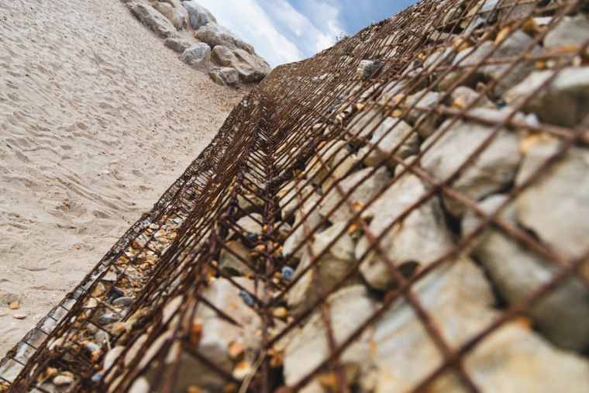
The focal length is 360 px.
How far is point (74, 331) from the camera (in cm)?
104.6
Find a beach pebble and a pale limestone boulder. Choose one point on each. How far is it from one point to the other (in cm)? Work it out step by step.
Beach pebble: at (356, 196), depth: about 84.5 cm
Pale limestone boulder: at (403, 234), depth: about 61.5 cm
Difference across the image: about 7.7 cm
Depth difference = 84.5 - 61.5 = 23.0 cm
Straight-line distance = sqrt(difference across the image^2 + depth difference^2) = sqrt(7.7^2 + 23.0^2) = 24.3 cm
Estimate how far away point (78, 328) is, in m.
1.024
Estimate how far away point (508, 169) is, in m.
0.559
